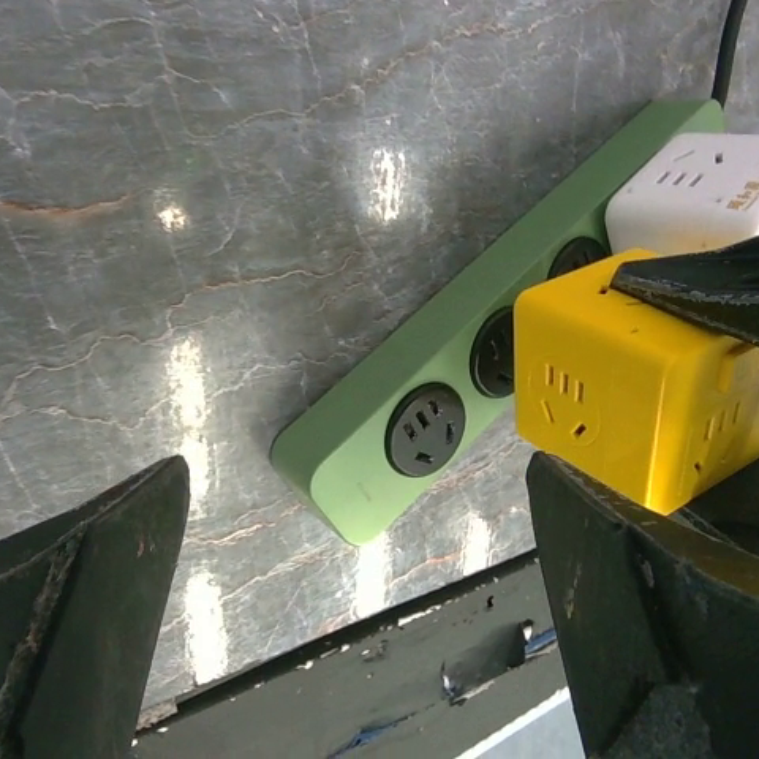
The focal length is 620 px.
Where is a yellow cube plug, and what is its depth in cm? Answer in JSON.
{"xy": [658, 404], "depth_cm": 16.2}
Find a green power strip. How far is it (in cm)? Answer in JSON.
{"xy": [331, 457], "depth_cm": 20.8}
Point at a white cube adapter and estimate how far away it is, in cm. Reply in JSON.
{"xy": [713, 190], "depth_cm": 21.5}
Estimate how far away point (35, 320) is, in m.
0.172
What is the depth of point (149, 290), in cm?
18.7
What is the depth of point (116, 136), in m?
0.170
